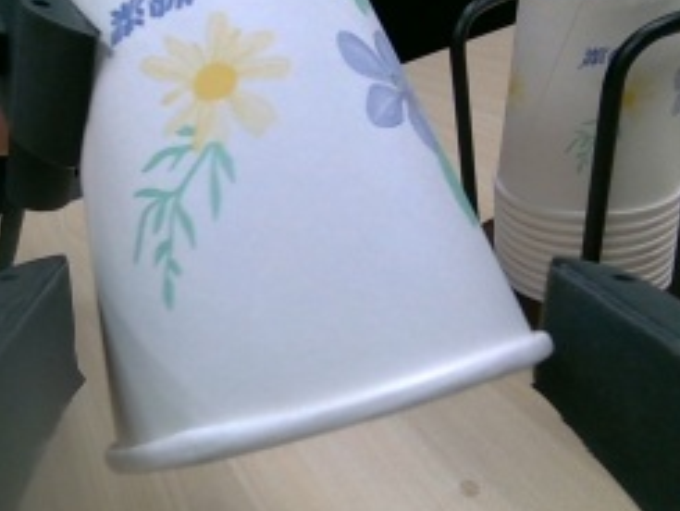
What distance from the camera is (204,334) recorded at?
76mm

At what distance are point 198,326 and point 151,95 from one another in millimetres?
33

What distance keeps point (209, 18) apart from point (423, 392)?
0.06 meters

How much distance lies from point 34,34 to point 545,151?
19.8cm

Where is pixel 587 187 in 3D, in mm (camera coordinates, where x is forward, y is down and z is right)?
(237, -25, 90)

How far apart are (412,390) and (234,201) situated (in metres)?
0.03

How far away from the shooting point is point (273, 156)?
0.08 m

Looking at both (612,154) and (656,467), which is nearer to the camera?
(656,467)

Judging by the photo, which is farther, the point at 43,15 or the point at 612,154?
the point at 612,154

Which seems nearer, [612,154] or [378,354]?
[378,354]

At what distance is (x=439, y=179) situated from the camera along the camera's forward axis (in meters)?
0.09

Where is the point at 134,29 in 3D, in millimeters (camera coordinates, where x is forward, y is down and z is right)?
(84, -33, -30)

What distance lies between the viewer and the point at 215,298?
7.6 centimetres

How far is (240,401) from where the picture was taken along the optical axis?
0.07 m

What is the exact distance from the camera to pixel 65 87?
85mm

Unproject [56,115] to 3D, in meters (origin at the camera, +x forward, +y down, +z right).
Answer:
(0.087, -0.022, -0.043)

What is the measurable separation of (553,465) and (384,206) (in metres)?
0.17

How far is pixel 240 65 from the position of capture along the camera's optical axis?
0.08 meters

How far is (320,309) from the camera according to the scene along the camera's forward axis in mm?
75

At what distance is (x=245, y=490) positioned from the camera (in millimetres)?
223

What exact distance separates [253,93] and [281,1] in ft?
0.05
